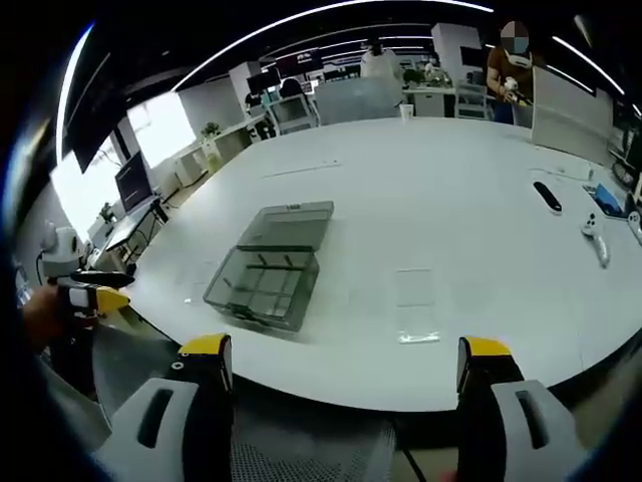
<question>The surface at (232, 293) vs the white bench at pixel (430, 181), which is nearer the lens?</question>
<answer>the surface at (232, 293)</answer>
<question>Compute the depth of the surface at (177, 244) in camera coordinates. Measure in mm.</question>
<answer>516 millimetres</answer>
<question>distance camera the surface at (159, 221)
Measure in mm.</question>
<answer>828 millimetres</answer>
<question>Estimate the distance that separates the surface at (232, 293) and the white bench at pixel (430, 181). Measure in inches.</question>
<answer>18.7 inches</answer>
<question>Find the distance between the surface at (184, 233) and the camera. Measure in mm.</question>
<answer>553 millimetres</answer>
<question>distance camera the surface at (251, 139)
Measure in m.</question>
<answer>3.893 metres</answer>
